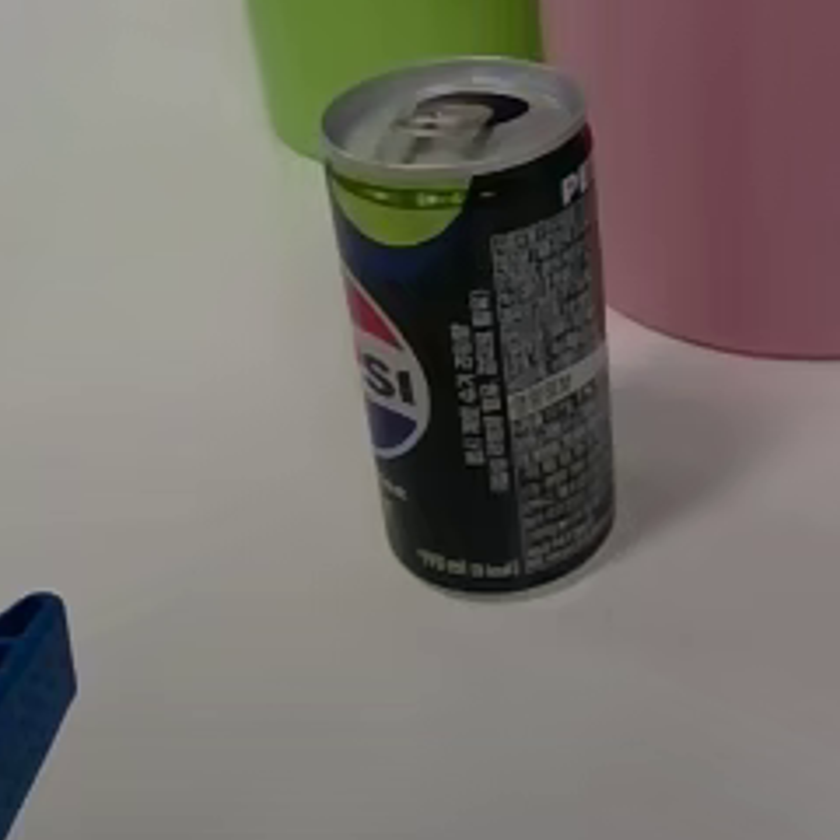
- Please work out how wide the small Pepsi can seen at x=470, y=257 is. Use inches. Number only.
= 2.0
